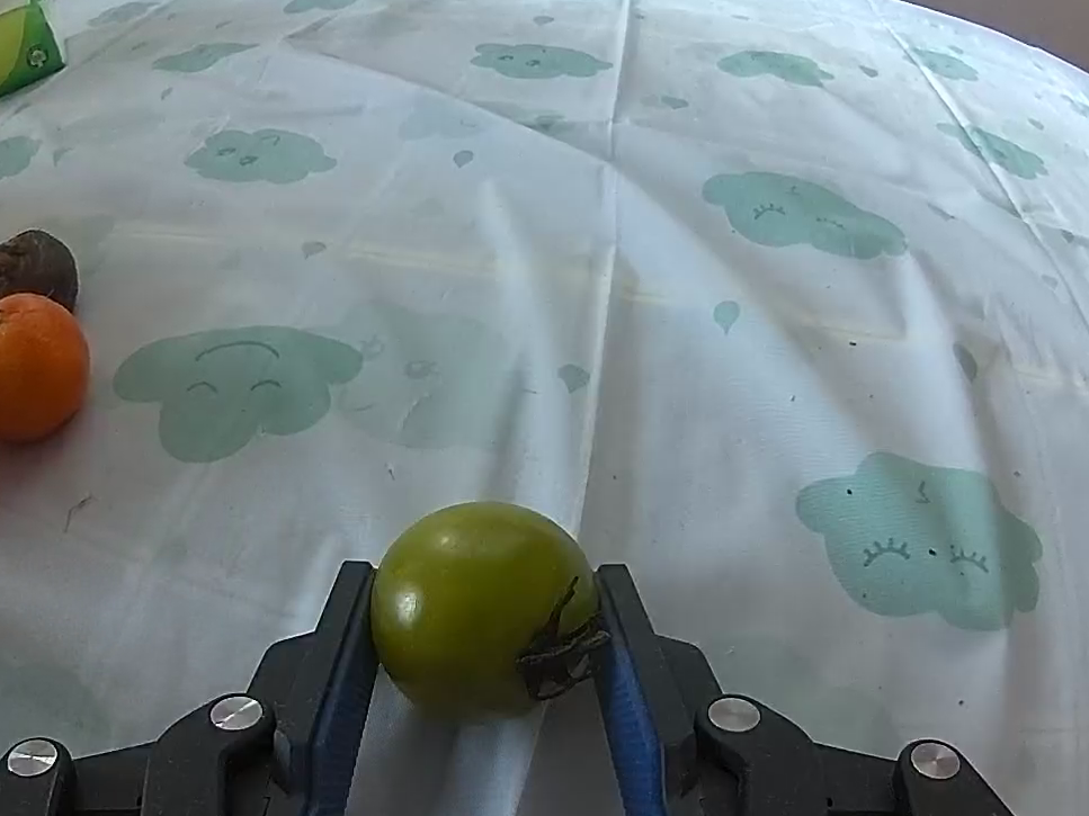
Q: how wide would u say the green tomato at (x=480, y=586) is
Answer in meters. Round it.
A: 0.04 m
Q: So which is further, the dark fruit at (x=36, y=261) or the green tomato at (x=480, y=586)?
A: the dark fruit
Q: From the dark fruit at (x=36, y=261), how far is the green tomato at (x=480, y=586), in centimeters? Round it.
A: 17 cm
